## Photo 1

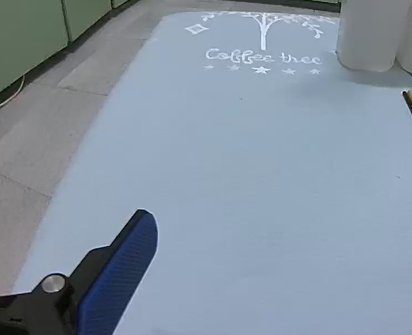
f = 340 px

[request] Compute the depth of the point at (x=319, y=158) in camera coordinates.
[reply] About 25 centimeters.
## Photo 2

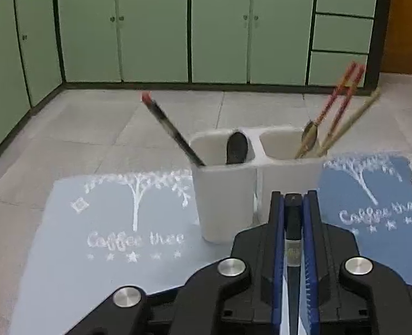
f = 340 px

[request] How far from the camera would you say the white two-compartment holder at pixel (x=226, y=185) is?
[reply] It's roughly 36 centimeters from the lens.
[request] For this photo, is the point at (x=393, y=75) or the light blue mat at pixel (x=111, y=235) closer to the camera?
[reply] Should be the light blue mat at pixel (x=111, y=235).
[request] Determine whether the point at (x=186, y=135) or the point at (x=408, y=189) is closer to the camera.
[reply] The point at (x=408, y=189), it seems.
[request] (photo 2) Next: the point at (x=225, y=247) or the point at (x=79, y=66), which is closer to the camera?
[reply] The point at (x=225, y=247) is in front.
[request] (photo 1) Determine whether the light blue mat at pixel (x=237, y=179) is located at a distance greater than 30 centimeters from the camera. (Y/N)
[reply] N
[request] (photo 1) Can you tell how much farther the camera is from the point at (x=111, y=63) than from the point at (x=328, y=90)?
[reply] Approximately 114 centimeters.
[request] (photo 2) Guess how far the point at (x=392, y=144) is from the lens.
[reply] Estimated at 150 centimeters.
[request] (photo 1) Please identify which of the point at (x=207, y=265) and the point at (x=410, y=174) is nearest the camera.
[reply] The point at (x=207, y=265) is nearer.
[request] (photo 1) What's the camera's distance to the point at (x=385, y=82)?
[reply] Roughly 32 centimeters from the viewpoint.
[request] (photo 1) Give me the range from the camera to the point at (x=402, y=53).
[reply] Looks like 33 centimeters.
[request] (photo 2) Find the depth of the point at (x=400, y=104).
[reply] Depth: 187 centimeters.
